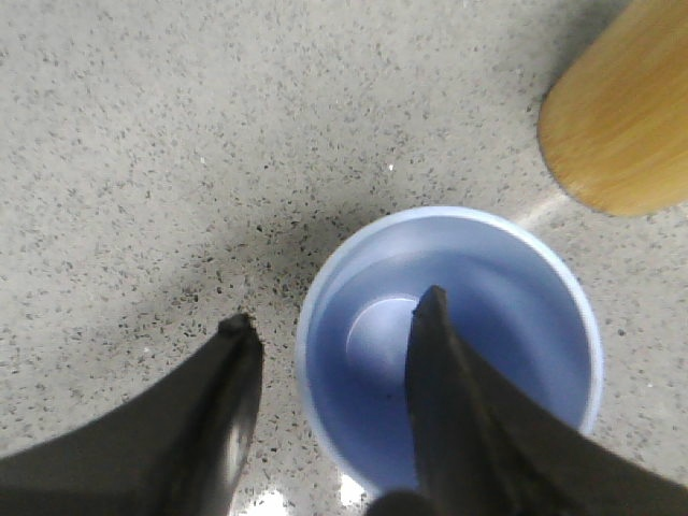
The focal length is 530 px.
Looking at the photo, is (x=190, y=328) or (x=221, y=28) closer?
(x=190, y=328)

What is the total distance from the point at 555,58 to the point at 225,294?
0.20 metres

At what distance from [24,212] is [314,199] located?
13.2 centimetres

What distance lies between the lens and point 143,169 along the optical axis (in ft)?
0.82

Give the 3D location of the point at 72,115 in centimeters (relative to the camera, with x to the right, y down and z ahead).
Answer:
(-12.9, -5.6, 25.2)

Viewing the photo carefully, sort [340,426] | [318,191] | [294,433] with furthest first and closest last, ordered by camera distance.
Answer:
[318,191], [294,433], [340,426]

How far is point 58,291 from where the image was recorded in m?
0.24

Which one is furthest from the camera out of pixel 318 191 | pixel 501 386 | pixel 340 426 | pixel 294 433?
pixel 318 191

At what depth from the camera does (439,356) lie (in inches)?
4.29

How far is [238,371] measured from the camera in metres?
0.10

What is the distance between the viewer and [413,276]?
20.5 cm

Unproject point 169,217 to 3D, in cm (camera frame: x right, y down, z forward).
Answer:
(-8.1, -0.8, 24.5)

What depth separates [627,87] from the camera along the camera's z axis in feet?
0.61

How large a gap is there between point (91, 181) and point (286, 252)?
0.316 ft

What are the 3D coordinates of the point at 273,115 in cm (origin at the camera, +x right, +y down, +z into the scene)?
(-3.5, -5.8, 25.7)

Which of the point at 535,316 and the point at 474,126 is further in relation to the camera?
the point at 474,126

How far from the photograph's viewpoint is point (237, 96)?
0.845 feet

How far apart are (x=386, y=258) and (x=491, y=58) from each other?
0.466 feet

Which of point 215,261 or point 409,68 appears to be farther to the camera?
point 409,68

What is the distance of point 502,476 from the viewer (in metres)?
0.07

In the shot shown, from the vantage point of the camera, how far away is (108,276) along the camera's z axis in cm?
23.9

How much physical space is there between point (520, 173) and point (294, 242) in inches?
4.49

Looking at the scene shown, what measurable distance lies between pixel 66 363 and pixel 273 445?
0.10 m
